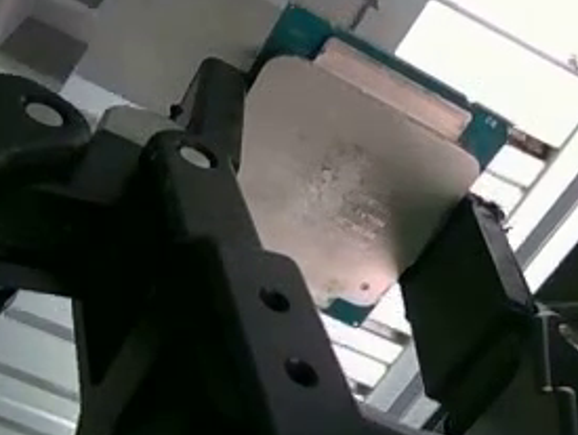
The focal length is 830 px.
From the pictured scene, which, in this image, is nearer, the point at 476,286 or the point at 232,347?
the point at 232,347

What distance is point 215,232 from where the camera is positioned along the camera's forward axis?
9.3 cm

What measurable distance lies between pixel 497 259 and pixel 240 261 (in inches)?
2.38

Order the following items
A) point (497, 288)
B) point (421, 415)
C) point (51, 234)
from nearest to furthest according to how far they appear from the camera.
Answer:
point (51, 234), point (497, 288), point (421, 415)

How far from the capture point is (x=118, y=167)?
0.359ft

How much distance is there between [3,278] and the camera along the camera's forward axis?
0.327ft

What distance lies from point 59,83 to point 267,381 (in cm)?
25.2

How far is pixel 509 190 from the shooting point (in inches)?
14.61

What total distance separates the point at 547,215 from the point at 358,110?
26.2cm

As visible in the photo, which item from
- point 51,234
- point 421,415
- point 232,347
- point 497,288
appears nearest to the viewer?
point 232,347

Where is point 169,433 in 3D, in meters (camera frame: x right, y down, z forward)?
(-0.011, 0.020, 0.076)

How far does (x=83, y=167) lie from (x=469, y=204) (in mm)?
71

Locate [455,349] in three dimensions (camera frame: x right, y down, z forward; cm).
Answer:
(2.6, 2.1, 13.3)

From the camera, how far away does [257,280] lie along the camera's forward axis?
0.285 feet

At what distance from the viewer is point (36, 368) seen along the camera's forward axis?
0.439 meters

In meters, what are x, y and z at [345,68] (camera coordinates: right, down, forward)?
(0.009, -0.024, 0.134)

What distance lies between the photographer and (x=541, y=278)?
0.393 m

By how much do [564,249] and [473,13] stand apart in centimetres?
12.3

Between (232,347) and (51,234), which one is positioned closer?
(232,347)

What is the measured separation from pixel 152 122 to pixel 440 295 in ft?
0.188

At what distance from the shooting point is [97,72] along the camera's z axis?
341 mm

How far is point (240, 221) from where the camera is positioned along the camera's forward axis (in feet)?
0.323
